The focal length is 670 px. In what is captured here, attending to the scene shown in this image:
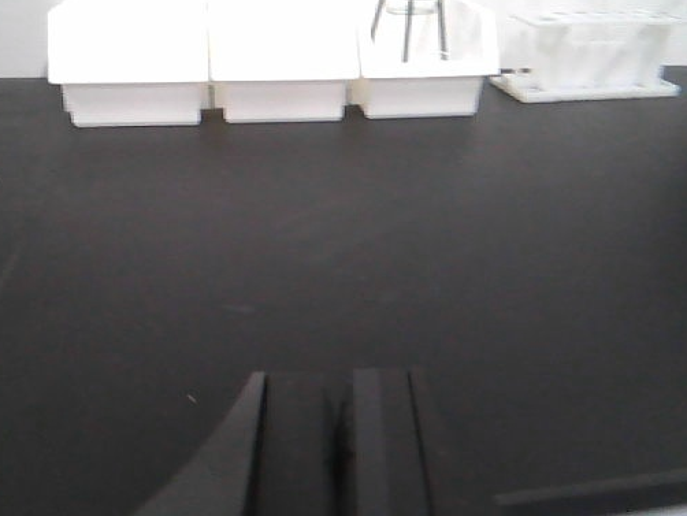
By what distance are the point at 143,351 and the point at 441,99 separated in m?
0.51

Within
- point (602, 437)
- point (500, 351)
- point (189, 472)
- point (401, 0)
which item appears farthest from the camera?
point (401, 0)

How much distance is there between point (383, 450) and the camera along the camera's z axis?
91 millimetres

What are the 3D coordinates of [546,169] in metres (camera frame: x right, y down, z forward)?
(0.195, -0.085, 0.655)

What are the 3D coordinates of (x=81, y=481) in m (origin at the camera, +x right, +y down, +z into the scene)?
(-0.117, 0.099, 0.305)

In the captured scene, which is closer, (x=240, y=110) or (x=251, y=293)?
(x=251, y=293)

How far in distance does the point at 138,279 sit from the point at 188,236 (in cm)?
6.8

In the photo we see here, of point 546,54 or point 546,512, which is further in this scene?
point 546,54

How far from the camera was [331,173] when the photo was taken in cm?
63.0

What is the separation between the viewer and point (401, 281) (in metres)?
0.46

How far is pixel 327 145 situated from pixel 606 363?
0.39 m

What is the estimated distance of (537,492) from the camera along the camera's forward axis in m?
0.31

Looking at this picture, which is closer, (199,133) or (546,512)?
(546,512)

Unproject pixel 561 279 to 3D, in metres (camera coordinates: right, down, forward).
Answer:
(0.150, 0.015, 0.470)

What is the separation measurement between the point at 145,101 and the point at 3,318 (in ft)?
1.21

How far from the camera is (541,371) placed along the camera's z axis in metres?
0.38

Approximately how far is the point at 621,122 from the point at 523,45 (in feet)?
0.75

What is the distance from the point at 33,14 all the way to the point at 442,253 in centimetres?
65.3

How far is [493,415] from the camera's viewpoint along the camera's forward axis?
0.35m

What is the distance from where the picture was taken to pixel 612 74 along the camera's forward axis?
2.894 feet

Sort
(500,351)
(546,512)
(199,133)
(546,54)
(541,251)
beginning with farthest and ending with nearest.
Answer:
(546,54)
(199,133)
(541,251)
(500,351)
(546,512)

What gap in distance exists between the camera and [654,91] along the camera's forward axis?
884 millimetres

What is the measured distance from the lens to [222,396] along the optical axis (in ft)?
1.16
